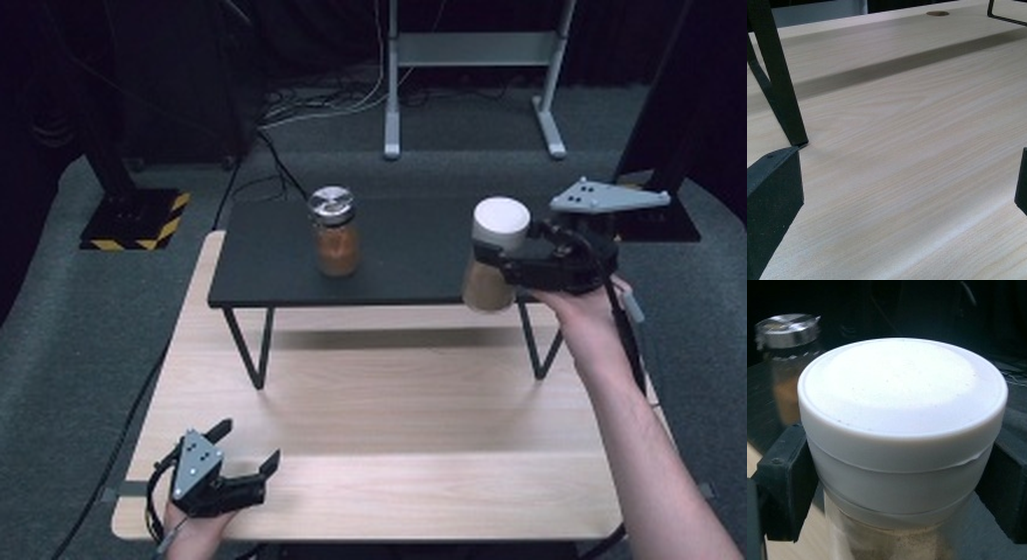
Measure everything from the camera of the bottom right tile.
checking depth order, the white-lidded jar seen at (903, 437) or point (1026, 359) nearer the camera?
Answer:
white-lidded jar seen at (903, 437)
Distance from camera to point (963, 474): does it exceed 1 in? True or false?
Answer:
true
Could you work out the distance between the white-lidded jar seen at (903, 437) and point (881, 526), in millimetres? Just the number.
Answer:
31
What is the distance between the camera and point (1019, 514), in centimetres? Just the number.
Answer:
7.6
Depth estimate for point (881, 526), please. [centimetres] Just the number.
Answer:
7.4
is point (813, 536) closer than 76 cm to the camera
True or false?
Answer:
true
